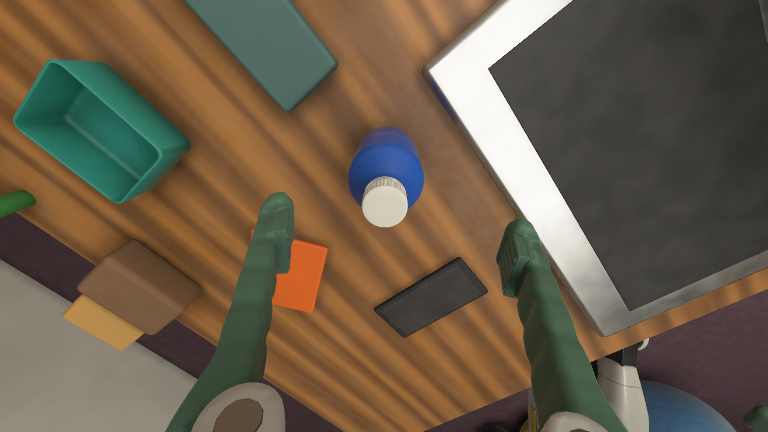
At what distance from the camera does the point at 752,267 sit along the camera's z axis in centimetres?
35.9

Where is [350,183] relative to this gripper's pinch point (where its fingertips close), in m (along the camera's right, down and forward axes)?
(-0.037, -0.035, 0.064)

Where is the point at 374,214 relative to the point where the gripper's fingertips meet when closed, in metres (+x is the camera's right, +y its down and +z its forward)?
(-0.015, -0.008, 0.023)

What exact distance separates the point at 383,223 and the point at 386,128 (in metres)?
0.130

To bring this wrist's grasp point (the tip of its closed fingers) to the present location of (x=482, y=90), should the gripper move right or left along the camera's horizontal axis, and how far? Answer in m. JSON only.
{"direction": "right", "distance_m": 0.086}

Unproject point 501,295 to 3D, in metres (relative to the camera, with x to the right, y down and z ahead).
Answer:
(0.168, 0.114, 0.410)

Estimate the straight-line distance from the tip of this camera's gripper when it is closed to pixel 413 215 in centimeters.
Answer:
18.2

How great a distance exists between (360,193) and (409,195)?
40 mm

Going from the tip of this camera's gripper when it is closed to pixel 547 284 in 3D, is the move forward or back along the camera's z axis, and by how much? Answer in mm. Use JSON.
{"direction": "back", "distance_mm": 55}

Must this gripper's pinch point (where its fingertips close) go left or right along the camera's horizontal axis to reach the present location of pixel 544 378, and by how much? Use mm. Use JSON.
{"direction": "right", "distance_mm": 42}

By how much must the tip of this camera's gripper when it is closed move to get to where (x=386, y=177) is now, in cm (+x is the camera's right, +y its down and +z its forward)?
(-0.7, -3.5, 3.0)

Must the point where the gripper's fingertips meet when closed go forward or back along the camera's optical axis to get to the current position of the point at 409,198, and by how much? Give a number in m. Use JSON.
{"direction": "forward", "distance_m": 0.061}

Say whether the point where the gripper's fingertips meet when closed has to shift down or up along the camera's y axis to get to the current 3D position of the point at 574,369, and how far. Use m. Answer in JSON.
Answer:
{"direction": "down", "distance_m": 0.038}

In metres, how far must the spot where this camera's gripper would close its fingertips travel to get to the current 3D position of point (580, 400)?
0.117

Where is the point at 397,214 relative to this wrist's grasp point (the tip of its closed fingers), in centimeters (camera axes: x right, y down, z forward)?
(0.1, -0.8, 2.3)

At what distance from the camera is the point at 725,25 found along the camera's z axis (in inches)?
9.72

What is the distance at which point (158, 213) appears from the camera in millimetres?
362

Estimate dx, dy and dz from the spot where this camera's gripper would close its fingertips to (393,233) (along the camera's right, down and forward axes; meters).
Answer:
(0.003, 0.015, 0.192)

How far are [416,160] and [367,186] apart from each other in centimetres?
5.1

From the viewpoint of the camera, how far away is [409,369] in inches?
19.06
